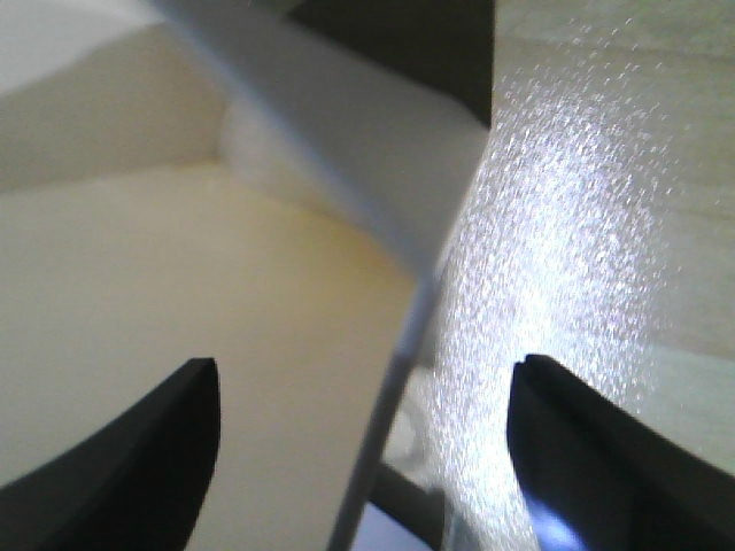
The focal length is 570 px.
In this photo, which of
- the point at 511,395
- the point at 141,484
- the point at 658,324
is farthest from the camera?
the point at 658,324

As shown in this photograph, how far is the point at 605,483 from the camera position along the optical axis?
3.08 inches

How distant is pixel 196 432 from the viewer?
0.332ft

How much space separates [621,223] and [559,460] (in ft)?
1.560

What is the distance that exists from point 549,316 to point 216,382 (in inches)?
22.09

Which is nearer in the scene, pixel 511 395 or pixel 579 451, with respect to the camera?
pixel 579 451

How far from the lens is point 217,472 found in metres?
0.160

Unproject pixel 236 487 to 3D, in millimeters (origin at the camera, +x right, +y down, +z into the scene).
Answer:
(-36, 62, 156)

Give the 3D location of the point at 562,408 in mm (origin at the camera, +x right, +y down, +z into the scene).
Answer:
(31, 24, 92)

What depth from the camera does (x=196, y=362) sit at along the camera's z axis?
0.353 feet

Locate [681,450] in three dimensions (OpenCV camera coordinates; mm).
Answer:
(44, 27, 82)

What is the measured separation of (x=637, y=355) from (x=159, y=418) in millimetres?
534

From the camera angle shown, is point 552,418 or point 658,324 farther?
point 658,324

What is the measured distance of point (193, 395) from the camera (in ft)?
0.325

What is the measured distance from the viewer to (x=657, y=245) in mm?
525

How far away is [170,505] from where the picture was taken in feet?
0.294

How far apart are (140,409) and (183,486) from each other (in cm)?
1.5

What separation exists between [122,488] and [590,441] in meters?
0.064

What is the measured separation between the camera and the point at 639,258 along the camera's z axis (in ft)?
1.766

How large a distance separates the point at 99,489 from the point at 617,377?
62.1 centimetres

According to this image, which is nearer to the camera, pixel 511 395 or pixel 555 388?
pixel 555 388

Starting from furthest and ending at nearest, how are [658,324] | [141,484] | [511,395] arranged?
1. [658,324]
2. [511,395]
3. [141,484]

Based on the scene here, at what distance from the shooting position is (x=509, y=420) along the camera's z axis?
12.2 cm
